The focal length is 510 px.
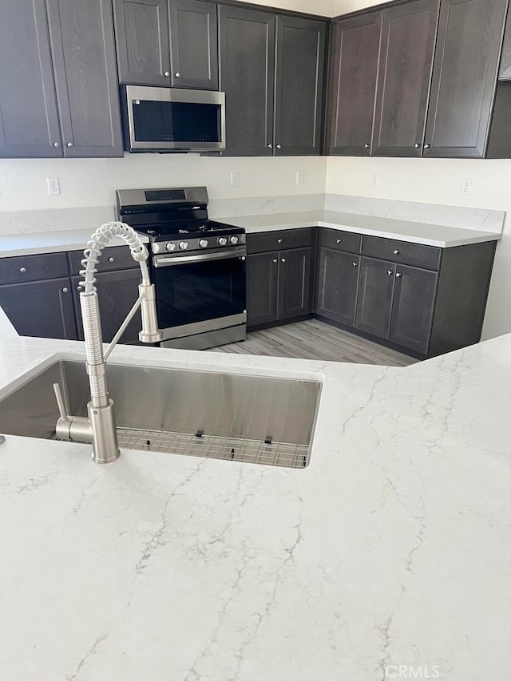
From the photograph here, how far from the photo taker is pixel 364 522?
0.88 m

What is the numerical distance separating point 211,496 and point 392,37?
3820mm

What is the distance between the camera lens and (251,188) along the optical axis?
4.45m

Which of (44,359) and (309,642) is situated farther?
(44,359)

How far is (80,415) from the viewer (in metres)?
1.63

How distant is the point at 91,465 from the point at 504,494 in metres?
0.81

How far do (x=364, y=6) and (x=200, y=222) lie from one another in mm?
2154

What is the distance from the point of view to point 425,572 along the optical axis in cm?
78

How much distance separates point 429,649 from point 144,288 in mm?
804

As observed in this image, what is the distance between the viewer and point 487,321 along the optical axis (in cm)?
374

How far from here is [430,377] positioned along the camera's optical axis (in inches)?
55.5

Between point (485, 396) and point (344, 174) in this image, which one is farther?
point (344, 174)

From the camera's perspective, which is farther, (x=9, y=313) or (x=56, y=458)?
(x=9, y=313)

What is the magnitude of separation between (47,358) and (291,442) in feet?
2.53

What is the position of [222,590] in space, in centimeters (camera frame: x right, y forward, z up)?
(-5, 75, -37)

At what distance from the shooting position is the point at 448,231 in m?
3.62

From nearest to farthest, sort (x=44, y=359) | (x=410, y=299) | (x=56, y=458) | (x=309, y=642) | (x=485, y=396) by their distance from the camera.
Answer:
(x=309, y=642)
(x=56, y=458)
(x=485, y=396)
(x=44, y=359)
(x=410, y=299)

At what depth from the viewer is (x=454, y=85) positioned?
10.9ft

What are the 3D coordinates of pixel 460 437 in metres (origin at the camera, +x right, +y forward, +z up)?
(0.45, 1.13, -0.22)

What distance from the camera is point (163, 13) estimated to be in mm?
3348

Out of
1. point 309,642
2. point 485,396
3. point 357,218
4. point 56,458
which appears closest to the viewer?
point 309,642

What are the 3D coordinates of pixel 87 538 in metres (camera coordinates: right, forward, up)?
(-0.28, 0.85, -0.33)

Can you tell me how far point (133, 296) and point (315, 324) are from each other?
1.72 metres
